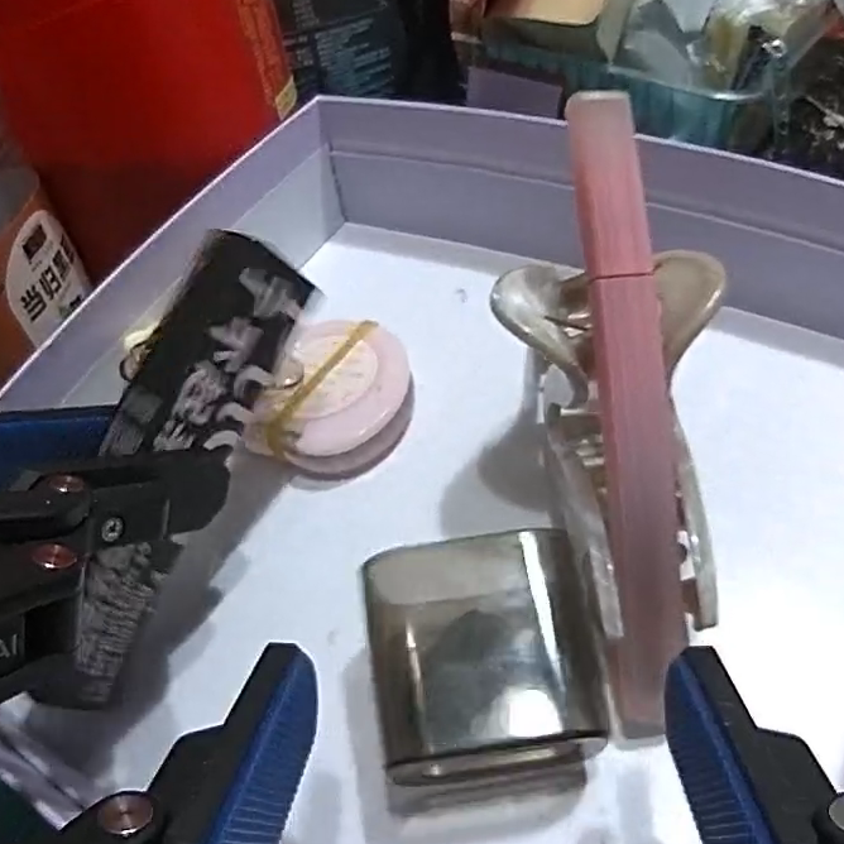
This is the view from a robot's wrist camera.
the smoky case real width	4.3 centimetres.
the pink round compact depth	21.6 centimetres.
the black box depth value	16.5 centimetres.
